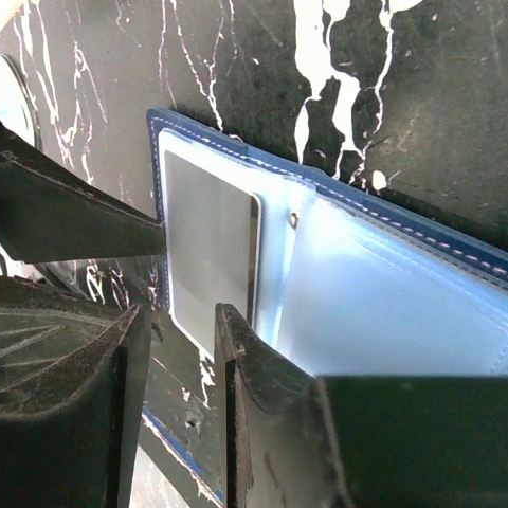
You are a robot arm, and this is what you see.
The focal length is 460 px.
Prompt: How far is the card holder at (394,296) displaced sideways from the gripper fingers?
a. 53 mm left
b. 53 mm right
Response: b.

